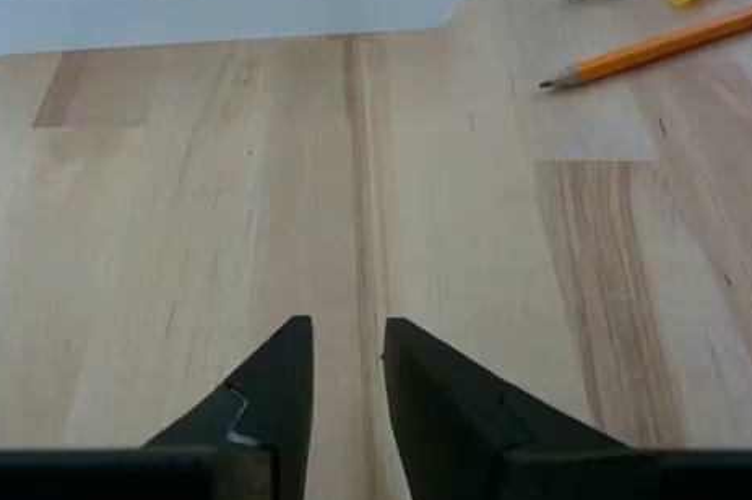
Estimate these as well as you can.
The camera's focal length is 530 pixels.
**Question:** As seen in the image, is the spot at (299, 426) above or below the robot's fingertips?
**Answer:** In the image, the spot at (299, 426) is below the robot's fingertips.

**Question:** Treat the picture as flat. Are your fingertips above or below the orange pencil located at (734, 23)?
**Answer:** In the picture, the fingertips are below the orange pencil located at (734, 23).

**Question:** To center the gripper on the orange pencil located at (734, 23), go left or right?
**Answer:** Right, as far as I can tell.

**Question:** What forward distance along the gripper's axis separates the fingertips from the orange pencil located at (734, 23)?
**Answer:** 12.5 centimeters or so.

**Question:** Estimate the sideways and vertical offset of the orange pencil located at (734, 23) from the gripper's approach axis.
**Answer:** The gripper should go 15.9 centimeters to the right and 6.8 centimeters up.

